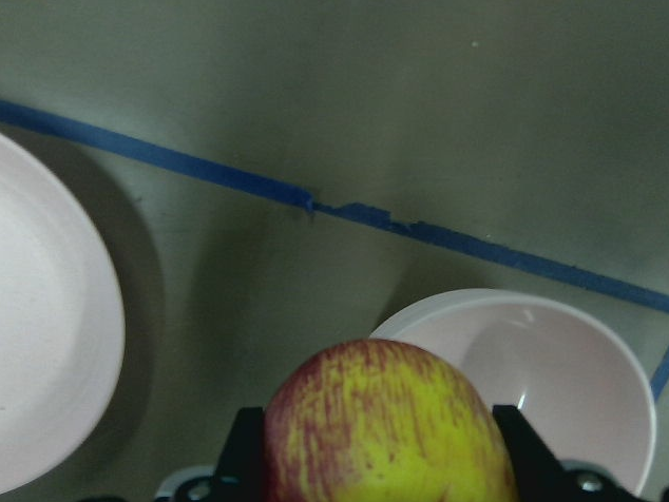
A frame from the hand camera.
1. How far is the spot at pixel column 422, row 26 from me, looking through this camera?
A) 86.2 cm
B) 44.0 cm
C) 22.5 cm
D) 11.5 cm
C)
2. Work out which of the spot at pixel column 8, row 178 and the spot at pixel column 227, row 358 is closer to the camera.
A) the spot at pixel column 8, row 178
B) the spot at pixel column 227, row 358
A)
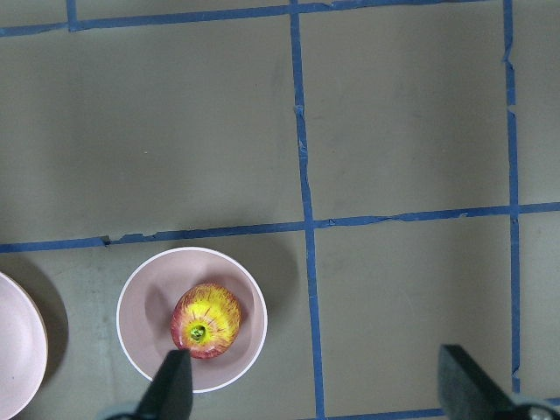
3. How far is the spot at pixel column 468, row 39 from me, looking through this camera?
A) 44.5 cm
B) 67.7 cm
C) 29.3 cm
A)
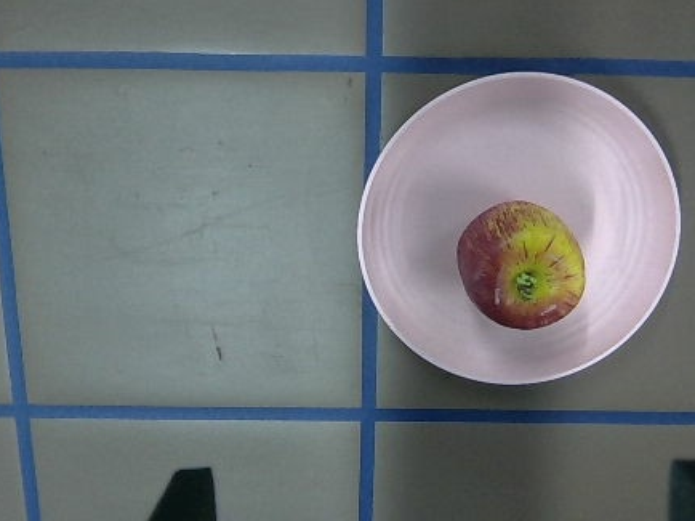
4. How far is the spot at pixel column 609, row 419 from me, looking through this camera?
A) 103.2 cm
B) 409.6 cm
C) 205.6 cm
D) 51.8 cm
D)
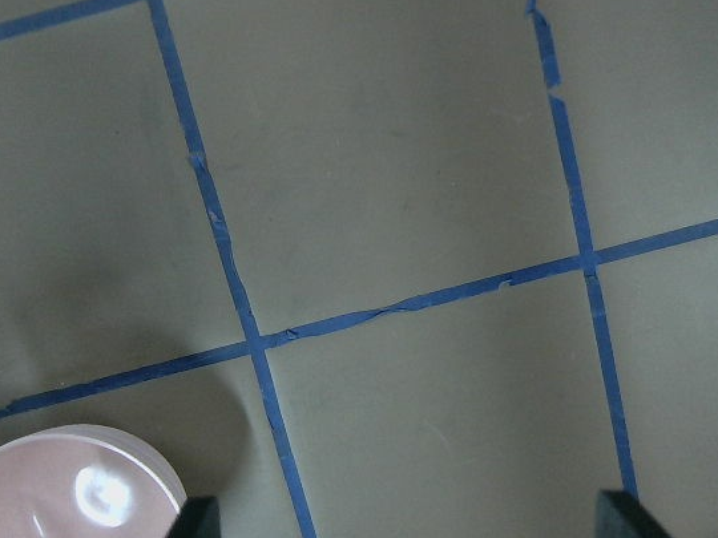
5. How far is the spot at pixel column 236, row 181 from me, looking through this camera?
A) 44.6 cm
B) 23.4 cm
C) 85.0 cm
A)
